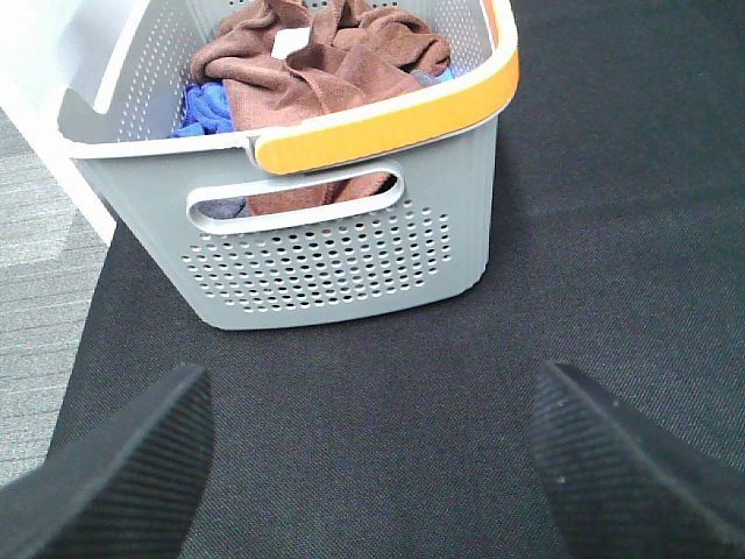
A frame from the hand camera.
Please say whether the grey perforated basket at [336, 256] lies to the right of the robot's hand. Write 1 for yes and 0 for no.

0

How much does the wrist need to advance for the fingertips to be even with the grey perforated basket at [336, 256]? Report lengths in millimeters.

238

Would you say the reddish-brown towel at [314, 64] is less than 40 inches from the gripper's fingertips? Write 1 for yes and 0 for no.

1

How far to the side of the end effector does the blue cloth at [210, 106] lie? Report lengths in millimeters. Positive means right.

-132

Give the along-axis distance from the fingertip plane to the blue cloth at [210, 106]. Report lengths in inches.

16.1

